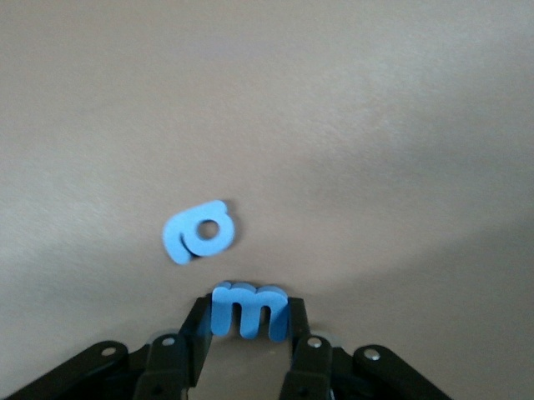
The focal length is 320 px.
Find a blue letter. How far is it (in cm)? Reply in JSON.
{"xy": [182, 241], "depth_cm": 15.1}
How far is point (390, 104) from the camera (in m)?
0.157
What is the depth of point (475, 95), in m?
0.158
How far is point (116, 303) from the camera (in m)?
0.158
